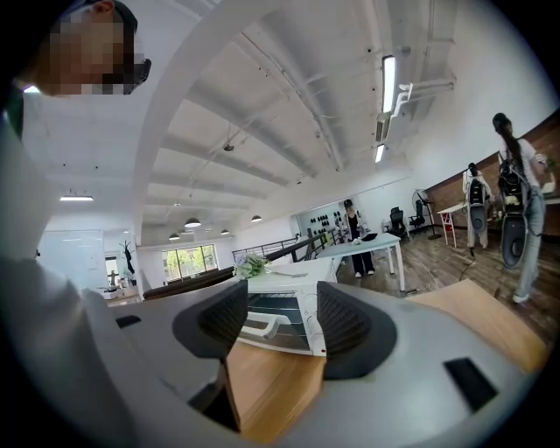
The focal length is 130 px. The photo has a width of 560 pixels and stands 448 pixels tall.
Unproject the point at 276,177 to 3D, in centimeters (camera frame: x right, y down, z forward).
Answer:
(-28.8, -192.6, 577.3)

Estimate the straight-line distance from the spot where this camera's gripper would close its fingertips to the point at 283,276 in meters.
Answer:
0.342

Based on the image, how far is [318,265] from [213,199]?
6.614 metres

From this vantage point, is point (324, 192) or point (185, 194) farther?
point (324, 192)

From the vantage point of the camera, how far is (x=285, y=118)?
259.5 centimetres

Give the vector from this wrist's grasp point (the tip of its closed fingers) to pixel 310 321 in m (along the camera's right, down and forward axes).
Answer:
(0.081, 0.230, 0.203)

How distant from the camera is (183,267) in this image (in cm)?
596.0

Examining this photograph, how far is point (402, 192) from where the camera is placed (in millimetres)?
4280

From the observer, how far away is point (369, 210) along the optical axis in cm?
514.3

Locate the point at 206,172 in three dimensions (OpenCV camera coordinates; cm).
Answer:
(-260.5, -160.7, 399.8)

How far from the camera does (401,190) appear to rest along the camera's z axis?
4.300 m

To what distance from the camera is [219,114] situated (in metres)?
1.916

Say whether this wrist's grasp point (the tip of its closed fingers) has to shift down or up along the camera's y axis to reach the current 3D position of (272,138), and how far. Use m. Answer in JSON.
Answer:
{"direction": "up", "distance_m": 2.241}

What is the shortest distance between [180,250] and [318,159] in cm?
815.9

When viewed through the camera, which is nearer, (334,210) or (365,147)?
(365,147)

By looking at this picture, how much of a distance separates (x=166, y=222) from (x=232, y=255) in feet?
13.645

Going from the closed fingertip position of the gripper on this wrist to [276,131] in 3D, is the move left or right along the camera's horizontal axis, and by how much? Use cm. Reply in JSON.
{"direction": "left", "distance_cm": 17.8}

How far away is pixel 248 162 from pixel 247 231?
4.028 metres

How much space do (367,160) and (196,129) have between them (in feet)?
20.511

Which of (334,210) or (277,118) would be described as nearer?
(277,118)

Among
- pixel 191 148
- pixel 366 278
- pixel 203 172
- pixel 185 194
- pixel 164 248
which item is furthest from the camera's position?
pixel 164 248

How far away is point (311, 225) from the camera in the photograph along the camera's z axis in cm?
649.5

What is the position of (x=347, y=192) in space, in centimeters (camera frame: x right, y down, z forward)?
(286.9, -124.0, 547.5)

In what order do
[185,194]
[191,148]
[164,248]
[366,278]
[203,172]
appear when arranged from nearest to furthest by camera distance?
[366,278], [191,148], [203,172], [185,194], [164,248]

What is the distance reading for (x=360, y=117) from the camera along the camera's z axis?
2577 mm

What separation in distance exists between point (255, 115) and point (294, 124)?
101.0cm

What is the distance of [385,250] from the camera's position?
342.8 cm
